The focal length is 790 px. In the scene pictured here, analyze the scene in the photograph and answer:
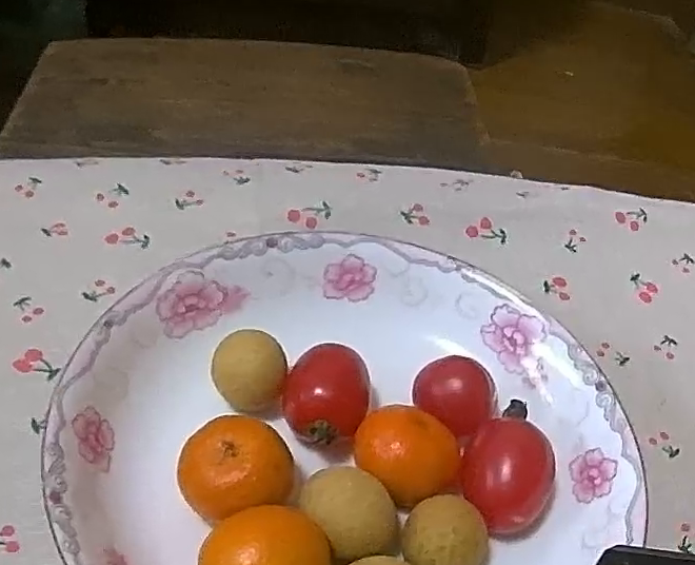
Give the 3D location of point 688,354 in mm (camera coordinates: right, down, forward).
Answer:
(153, 27, 328)

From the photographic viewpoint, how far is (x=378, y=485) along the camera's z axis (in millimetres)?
225

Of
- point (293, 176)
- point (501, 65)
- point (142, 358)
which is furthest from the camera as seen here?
point (501, 65)

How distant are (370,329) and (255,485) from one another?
3.82 inches

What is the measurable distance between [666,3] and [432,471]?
1.438 m

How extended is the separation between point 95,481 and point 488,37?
99.1 centimetres

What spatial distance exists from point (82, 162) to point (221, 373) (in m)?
0.170

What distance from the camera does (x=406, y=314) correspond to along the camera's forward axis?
0.298m

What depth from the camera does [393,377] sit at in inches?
11.22

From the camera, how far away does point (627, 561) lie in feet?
0.557

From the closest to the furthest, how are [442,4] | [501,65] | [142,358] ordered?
1. [142,358]
2. [442,4]
3. [501,65]

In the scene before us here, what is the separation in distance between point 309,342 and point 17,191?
6.53 inches

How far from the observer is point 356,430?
24.9 cm

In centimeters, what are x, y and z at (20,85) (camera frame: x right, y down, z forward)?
(-32.4, -21.1, 74.0)

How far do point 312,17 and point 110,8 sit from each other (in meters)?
0.269

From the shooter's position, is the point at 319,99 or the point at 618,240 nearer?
the point at 618,240

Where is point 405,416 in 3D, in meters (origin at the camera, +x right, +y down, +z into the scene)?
(0.018, 0.041, 0.242)

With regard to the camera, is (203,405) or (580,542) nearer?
(580,542)

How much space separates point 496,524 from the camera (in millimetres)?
232

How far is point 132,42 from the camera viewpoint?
49.8 centimetres

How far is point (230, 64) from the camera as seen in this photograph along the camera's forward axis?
1.581 feet

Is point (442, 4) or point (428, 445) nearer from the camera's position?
point (428, 445)

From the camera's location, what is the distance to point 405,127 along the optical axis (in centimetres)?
45.2
